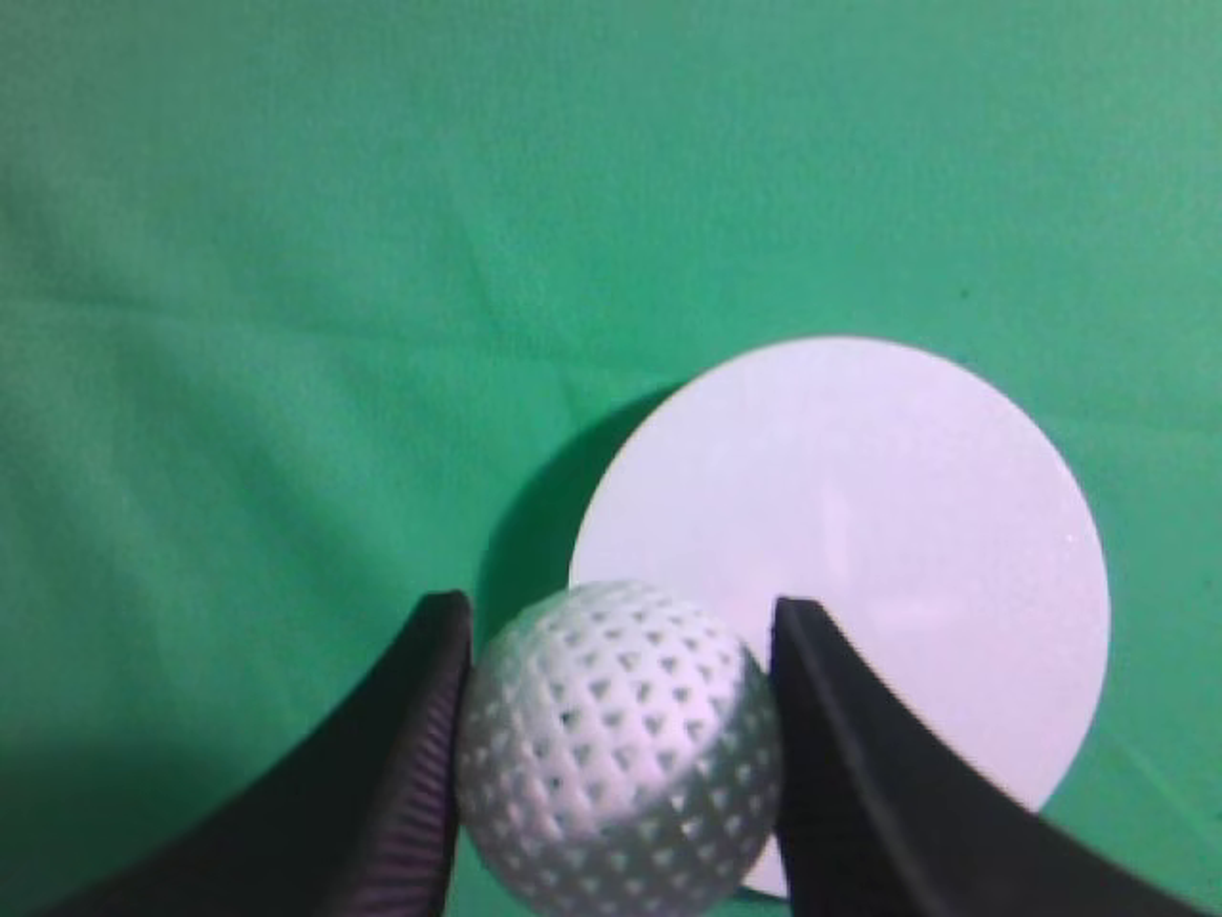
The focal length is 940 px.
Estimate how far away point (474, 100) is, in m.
0.235
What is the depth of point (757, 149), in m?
0.227
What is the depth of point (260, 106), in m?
0.240
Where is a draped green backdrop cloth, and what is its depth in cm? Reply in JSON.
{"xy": [358, 272], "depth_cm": 23.3}
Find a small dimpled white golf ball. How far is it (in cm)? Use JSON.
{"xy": [621, 730], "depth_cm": 9.6}
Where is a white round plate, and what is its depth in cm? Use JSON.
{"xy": [846, 472], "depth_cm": 20.9}
